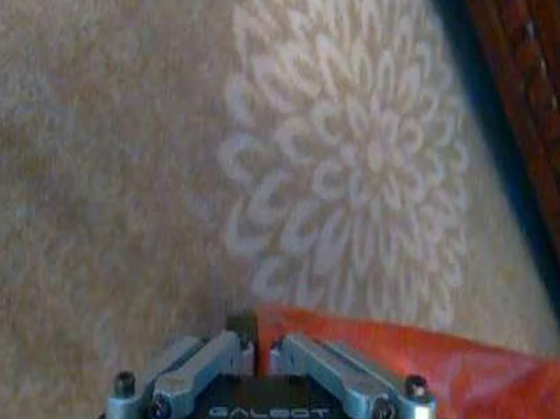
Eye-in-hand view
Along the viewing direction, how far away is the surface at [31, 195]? 11.0in or so.
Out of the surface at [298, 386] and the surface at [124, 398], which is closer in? The surface at [124, 398], by the look of it.
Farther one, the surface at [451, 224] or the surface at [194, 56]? That's the surface at [451, 224].
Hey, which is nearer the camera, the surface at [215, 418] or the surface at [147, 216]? Looks like the surface at [215, 418].
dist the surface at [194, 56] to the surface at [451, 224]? Just about 16.9in.
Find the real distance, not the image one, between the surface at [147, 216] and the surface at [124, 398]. Close to 8.9in.
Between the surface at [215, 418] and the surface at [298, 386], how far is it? 1.3in or so.
